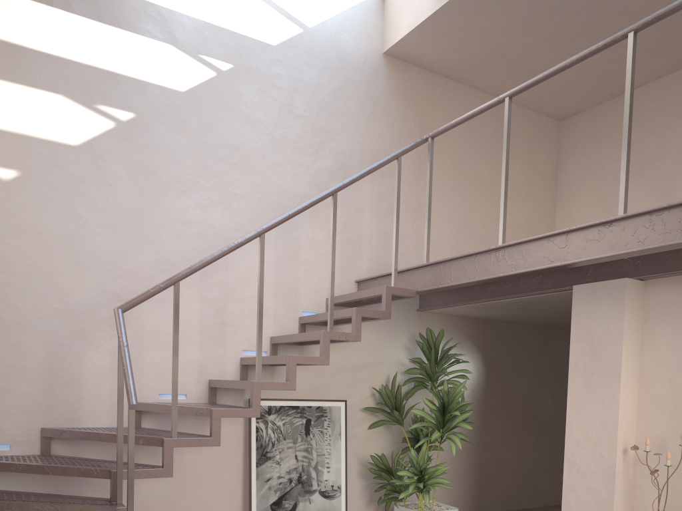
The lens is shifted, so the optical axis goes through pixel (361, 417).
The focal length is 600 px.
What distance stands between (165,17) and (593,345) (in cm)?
384

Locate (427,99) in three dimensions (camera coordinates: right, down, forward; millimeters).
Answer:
(616, -2972, 5651)

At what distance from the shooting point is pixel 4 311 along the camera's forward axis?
156 inches

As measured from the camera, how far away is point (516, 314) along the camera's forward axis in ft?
18.6

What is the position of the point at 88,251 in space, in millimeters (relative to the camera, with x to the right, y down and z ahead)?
(-1902, -1156, 4214)

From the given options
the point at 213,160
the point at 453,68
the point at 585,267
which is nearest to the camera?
the point at 585,267

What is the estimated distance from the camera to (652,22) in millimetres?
3011

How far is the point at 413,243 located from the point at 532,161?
1.88 metres

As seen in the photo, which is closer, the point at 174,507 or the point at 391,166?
the point at 174,507

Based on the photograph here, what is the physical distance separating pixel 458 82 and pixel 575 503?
4.24 meters

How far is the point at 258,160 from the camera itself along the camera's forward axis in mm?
4818

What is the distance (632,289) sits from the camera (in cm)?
374

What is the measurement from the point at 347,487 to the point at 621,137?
437 cm

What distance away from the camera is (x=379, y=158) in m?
5.41

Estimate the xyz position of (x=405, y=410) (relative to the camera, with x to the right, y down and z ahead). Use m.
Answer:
(0.42, -0.06, 5.75)

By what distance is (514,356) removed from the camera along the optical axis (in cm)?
646

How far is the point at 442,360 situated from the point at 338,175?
185cm

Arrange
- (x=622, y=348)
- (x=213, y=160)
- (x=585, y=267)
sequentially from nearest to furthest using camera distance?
1. (x=622, y=348)
2. (x=585, y=267)
3. (x=213, y=160)

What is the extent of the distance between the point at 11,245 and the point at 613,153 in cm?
546

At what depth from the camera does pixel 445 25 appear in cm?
492

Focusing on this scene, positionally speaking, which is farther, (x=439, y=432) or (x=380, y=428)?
(x=380, y=428)

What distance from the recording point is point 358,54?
5236 millimetres

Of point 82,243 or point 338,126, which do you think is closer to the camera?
point 82,243
